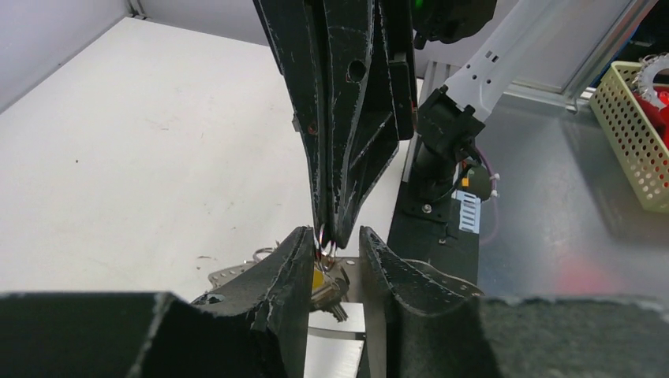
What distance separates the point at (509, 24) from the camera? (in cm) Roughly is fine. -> Roughly 40 centimeters from the viewpoint.
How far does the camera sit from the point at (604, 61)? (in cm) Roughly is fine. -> Somewhere near 63 centimeters.
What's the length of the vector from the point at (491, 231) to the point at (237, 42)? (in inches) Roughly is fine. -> 25 inches
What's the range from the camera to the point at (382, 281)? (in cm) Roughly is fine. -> Depth: 9 centimeters.
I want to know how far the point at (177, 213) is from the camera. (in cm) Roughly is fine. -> The depth is 49 centimeters.
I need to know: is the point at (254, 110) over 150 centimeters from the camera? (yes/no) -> No.
